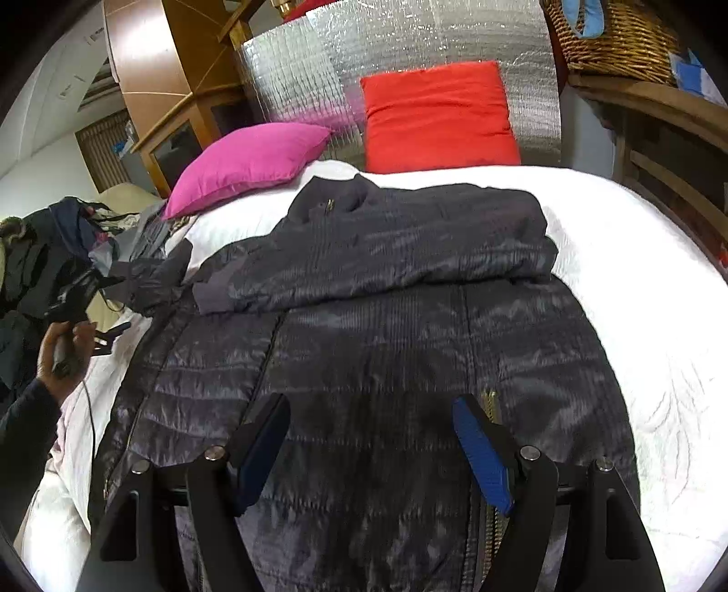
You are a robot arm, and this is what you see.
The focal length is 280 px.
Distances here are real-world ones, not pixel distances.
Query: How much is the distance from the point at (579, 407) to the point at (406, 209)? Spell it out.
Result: Thirty centimetres
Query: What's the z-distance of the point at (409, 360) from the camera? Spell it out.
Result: Nineteen centimetres
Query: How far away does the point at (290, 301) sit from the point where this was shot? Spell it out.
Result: Twenty-six centimetres
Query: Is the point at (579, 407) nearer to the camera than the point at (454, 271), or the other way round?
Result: The point at (579, 407)
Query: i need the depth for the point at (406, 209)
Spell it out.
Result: Thirty-three centimetres
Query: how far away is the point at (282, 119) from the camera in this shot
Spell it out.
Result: Seventy-six centimetres
